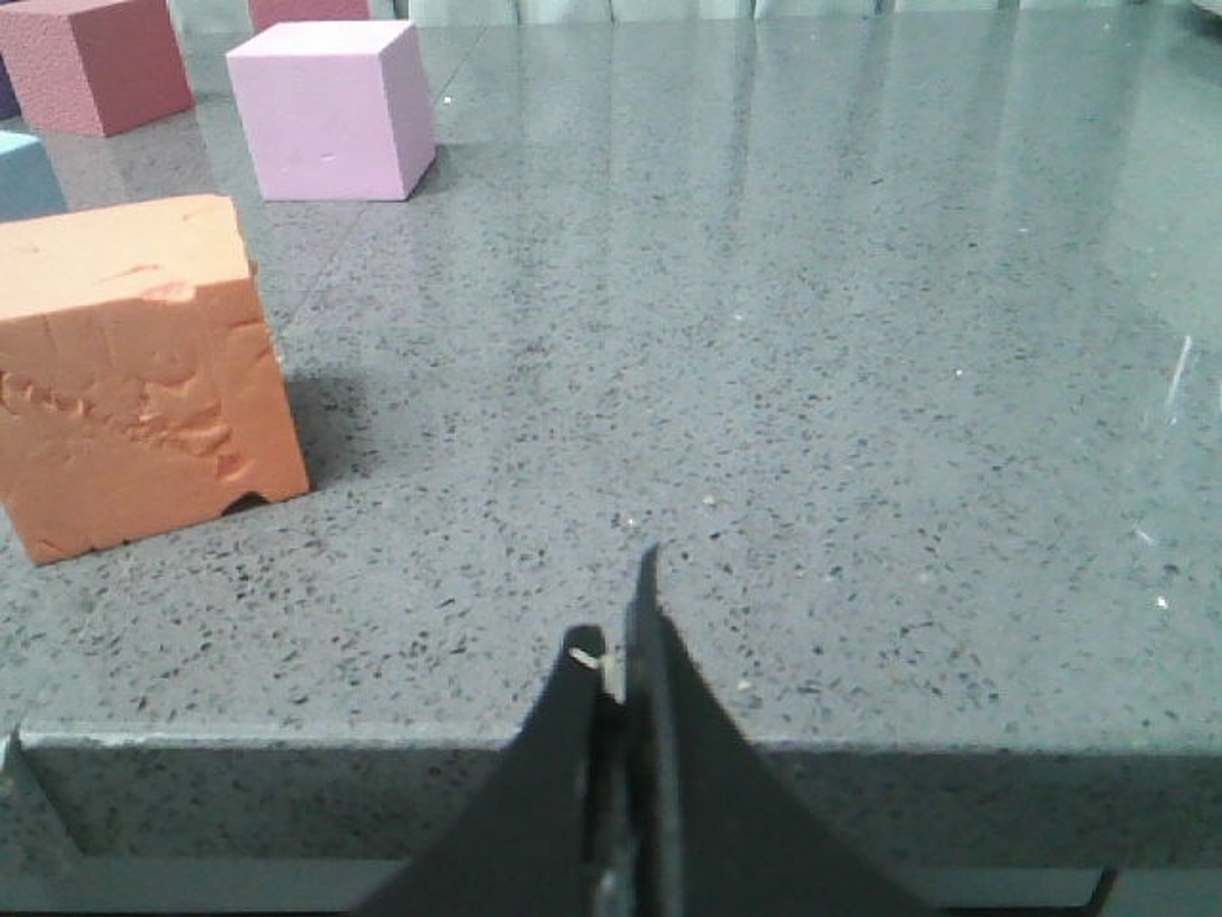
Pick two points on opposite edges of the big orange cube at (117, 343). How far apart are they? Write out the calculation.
Real size: about 8.0 cm
Edge pixels: (85, 212), (164, 531)
Size in pixels = sqrt((164 - 85)^2 + (531 - 212)^2) = 329 px
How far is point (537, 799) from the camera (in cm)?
7.6
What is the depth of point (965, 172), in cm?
40.6
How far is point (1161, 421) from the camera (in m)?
0.248
